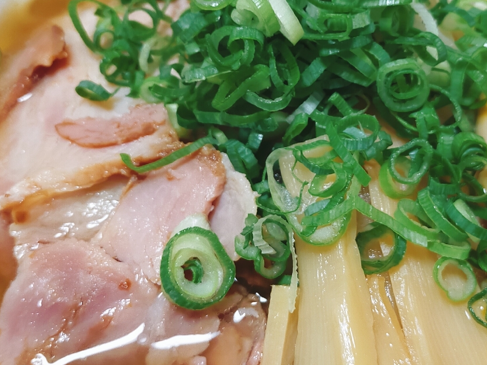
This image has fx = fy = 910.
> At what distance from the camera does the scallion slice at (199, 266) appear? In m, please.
approx. 0.186 m
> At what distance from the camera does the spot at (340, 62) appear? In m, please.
approx. 0.195 m
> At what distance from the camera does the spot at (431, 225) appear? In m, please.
approx. 0.186 m
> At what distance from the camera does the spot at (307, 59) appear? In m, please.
approx. 0.196 m
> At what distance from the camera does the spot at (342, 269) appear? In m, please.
approx. 0.178 m
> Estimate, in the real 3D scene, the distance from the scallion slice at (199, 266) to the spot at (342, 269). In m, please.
approx. 0.030 m
